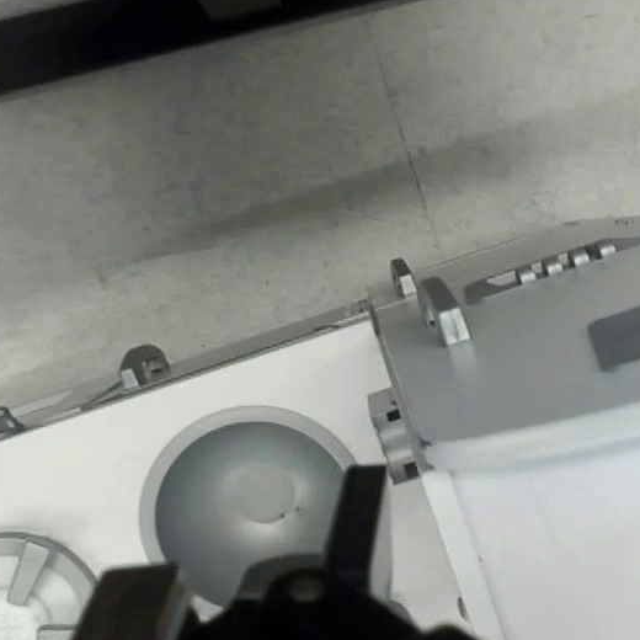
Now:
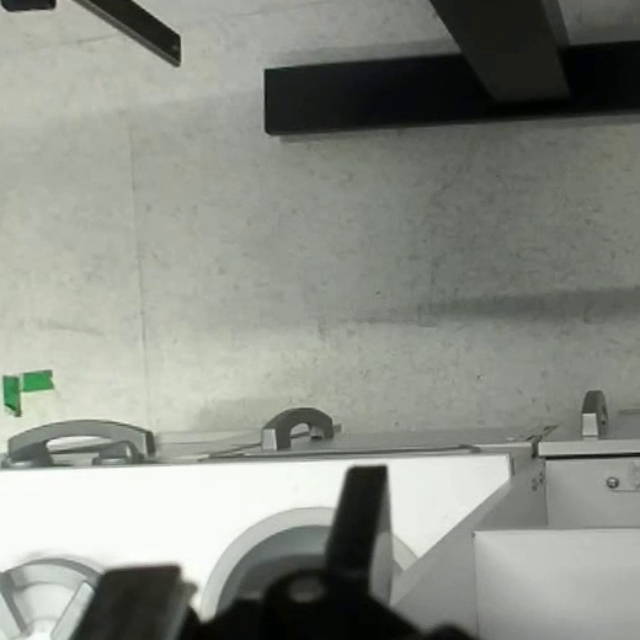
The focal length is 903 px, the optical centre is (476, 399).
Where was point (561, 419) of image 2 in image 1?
[362, 294]
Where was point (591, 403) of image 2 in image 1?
[399, 268]
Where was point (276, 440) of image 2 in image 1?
[135, 377]
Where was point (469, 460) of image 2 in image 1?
[337, 333]
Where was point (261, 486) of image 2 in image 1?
[161, 412]
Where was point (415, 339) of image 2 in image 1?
[197, 264]
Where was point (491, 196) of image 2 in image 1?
[230, 113]
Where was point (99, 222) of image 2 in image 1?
out of view
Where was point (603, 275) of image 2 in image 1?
[354, 163]
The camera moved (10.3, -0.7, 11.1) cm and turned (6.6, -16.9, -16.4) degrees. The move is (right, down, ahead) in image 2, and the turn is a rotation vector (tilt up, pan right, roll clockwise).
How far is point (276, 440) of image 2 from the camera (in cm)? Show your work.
Match in image 1: (135, 377)
Lens distortion: small
With the camera's turn undone = (135, 377) rotated by (-6.6, 16.9, 16.4) degrees = (417, 426)
Disparity in x = 417 - 276 = 141 px
Pixels from centre = 417 - 476 = -59 px
Depth = (focal length * move right - pixels from centre * move ahead) / disparity = (903 * 10.3 - (-59) * 11.1) / 141 = (9300.9 - (-654.9)) / 141 = 9955.8 / 141 = 70.6 cm
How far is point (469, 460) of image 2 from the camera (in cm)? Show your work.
Match in image 1: (337, 333)
Lens distortion: small
With the camera's turn undone = (337, 333) rotated by (-6.6, 16.9, 16.4) degrees = (611, 438)
Disparity in x = 611 - 469 = 142 px
Pixels from centre = 611 - 476 = 135 px
Depth = (focal length * move right - pixels from centre * move ahead) / disparity = (903 * 10.3 - 135 * 11.1) / 142 = (9300.9 - 1498.5) / 142 = 7802.4 / 142 = 54.9 cm
